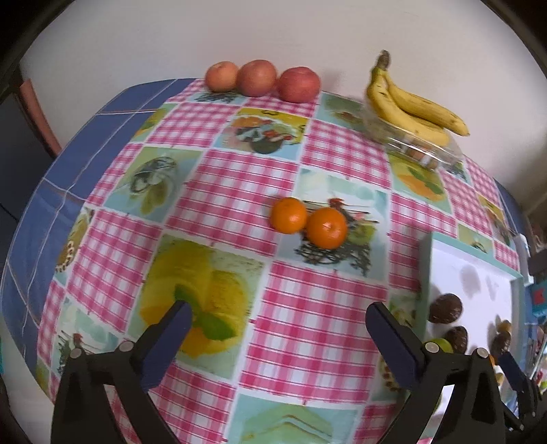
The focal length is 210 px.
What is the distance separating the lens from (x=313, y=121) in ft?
0.961

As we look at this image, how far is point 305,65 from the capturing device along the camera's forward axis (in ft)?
1.020

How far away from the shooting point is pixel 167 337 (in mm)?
74

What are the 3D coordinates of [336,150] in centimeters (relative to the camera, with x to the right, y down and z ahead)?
(8.1, -12.3, 25.9)

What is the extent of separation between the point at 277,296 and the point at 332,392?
0.106 meters

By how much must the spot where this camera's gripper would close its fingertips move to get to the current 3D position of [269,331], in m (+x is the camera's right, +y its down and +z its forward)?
(-0.006, 0.044, 0.040)

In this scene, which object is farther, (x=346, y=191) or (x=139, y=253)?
(x=346, y=191)

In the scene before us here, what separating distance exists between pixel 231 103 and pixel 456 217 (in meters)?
0.413

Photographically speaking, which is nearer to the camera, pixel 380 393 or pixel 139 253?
pixel 380 393

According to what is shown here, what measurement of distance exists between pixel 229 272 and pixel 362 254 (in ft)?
0.439

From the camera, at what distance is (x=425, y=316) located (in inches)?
5.97

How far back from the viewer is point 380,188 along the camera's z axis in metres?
0.237

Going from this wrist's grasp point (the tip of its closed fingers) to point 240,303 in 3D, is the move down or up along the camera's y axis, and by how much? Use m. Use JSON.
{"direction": "down", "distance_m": 0.021}

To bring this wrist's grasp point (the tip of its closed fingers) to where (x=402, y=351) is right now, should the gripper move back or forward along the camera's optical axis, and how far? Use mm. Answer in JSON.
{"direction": "back", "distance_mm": 64}

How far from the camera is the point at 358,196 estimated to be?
23.2 centimetres

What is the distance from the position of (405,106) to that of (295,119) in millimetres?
183

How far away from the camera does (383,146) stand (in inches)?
11.04

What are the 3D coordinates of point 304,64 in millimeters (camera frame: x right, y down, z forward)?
(55, -357, 310)

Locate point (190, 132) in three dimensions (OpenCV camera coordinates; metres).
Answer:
(-0.130, -0.161, 0.264)

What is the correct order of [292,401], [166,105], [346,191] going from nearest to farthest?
[292,401] → [346,191] → [166,105]

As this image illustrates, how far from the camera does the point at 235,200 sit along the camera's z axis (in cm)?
22.2

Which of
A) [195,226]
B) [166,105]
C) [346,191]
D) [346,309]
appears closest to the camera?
[346,309]

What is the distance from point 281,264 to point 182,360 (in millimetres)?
131

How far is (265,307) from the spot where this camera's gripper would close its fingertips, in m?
0.055

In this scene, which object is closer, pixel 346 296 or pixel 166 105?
pixel 346 296

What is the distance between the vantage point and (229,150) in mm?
251

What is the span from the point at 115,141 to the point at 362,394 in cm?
51.1
